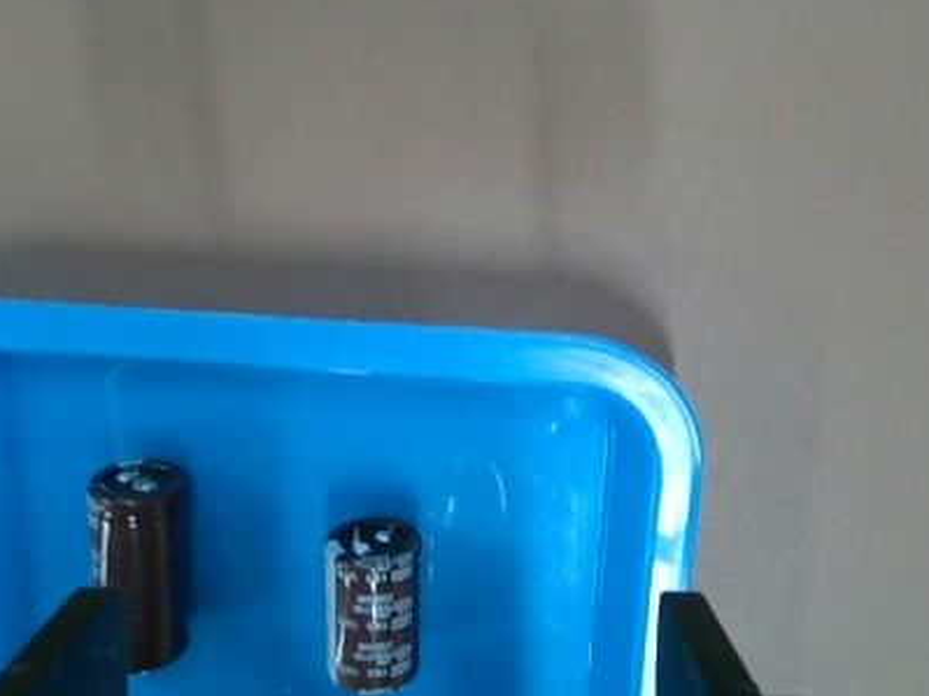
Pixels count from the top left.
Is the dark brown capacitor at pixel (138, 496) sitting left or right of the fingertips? Left
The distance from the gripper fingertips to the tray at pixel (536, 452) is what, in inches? ~5.0 inches
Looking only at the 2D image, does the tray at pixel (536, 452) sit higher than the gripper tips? Yes
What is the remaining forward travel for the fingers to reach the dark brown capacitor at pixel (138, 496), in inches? ~4.3 inches
